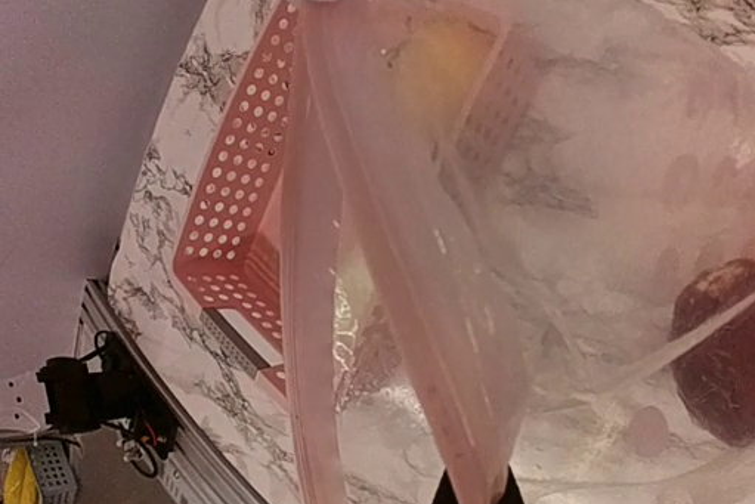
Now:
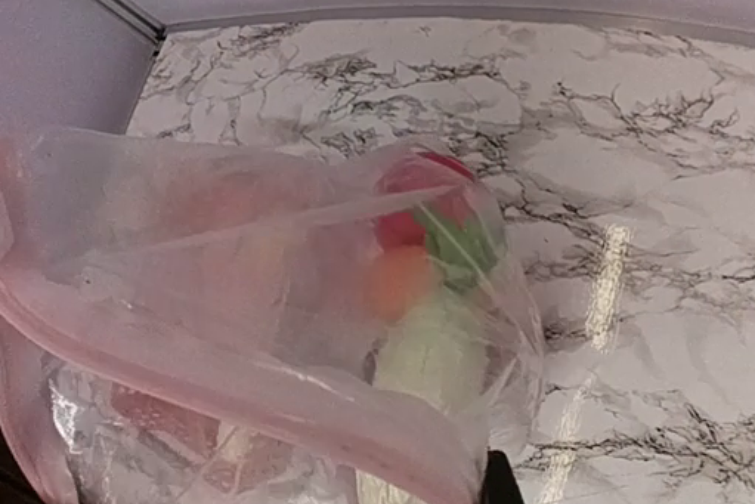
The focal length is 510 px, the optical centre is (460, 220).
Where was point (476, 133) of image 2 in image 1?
out of view
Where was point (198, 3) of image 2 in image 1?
out of view
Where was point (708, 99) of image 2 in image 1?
out of view
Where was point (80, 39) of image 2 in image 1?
out of view
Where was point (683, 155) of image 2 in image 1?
out of view
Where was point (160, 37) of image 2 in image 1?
out of view
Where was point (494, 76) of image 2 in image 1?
out of view
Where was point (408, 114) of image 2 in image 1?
out of view
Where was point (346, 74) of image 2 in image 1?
out of view
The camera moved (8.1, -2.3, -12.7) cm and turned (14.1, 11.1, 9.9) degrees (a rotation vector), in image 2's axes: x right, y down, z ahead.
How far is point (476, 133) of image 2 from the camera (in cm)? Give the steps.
In image 1: out of view, so can't triangulate
Depth ~ 48.0 cm
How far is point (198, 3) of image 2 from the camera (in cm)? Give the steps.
In image 1: out of view, so can't triangulate
Depth ~ 65.5 cm
